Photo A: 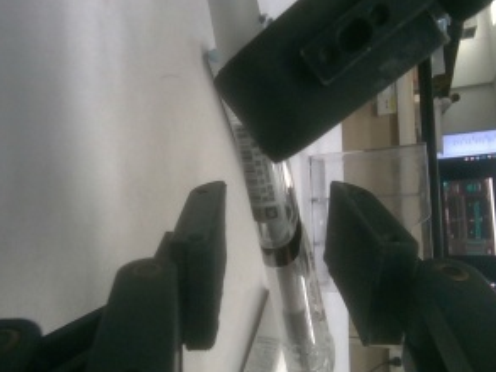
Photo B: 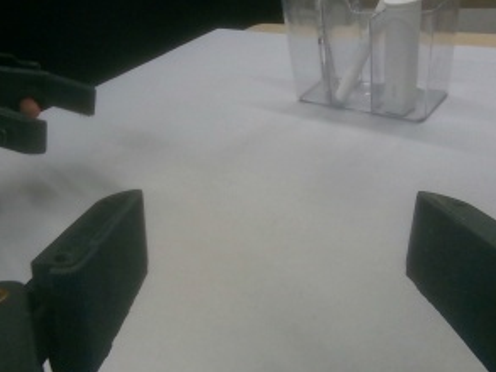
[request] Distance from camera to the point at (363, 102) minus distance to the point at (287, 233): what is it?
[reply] around 3.5 inches
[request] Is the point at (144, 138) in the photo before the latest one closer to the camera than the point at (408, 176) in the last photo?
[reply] yes
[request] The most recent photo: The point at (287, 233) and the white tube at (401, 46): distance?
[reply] around 6.4 inches
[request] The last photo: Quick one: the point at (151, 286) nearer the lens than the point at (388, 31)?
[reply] yes
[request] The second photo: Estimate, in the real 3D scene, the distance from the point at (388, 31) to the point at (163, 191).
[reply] around 8.2 inches
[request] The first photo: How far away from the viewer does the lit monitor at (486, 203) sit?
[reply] around 61.4 inches
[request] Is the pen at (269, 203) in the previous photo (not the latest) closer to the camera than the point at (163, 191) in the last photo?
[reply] yes
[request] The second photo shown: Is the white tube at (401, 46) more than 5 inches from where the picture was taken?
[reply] yes
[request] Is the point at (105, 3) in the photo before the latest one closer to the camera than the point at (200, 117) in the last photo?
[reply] yes
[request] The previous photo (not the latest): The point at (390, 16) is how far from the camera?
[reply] around 2.5 inches
